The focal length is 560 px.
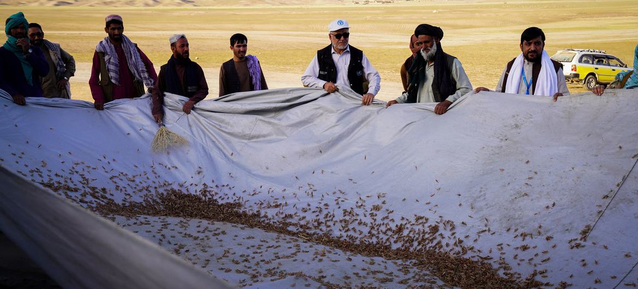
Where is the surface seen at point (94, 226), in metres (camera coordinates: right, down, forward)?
(-0.88, 0.32, 2.18)

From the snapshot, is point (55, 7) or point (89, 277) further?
point (55, 7)

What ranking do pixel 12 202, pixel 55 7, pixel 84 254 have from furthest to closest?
pixel 55 7 > pixel 12 202 > pixel 84 254

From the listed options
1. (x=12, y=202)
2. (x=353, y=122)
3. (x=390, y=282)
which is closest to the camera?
(x=12, y=202)

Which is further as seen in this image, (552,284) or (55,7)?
(55,7)

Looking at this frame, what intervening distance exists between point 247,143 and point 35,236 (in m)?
3.12

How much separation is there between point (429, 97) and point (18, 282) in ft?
12.2

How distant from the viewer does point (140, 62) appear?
6.39 meters

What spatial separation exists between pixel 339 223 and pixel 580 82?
14642mm

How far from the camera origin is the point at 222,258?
3.79 metres

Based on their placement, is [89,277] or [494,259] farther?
[494,259]

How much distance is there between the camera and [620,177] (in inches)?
148

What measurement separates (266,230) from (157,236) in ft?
2.92

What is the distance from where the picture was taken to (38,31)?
263 inches

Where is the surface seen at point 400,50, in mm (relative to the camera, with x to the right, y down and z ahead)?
(3673, -4213, 25156)

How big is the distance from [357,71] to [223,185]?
1.85 meters

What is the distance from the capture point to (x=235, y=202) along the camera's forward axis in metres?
5.11

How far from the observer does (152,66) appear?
669 cm

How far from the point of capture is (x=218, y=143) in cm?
578

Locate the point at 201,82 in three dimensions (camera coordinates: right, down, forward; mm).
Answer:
(-1332, -701, 6328)

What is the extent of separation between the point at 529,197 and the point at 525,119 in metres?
0.80

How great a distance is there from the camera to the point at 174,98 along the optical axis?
6.07 metres

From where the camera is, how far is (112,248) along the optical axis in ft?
6.95
